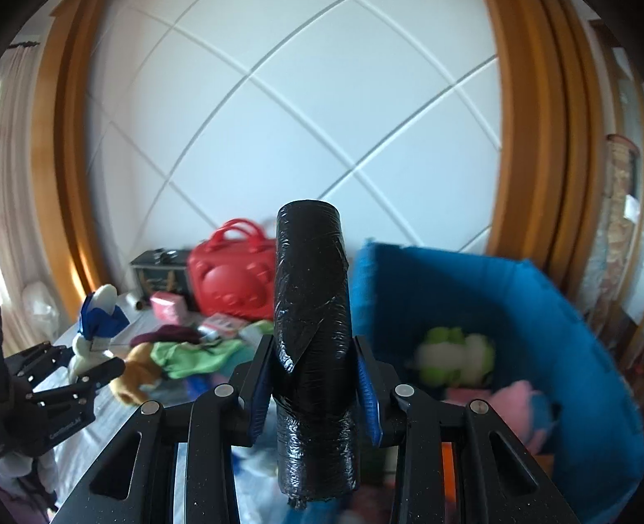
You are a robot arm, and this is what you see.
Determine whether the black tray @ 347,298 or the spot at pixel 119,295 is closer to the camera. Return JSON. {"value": null}
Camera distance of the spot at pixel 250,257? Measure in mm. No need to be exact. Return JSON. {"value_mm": 636}
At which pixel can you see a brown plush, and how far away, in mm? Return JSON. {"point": [138, 373], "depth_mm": 403}
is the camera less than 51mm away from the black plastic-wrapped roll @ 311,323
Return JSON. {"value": false}
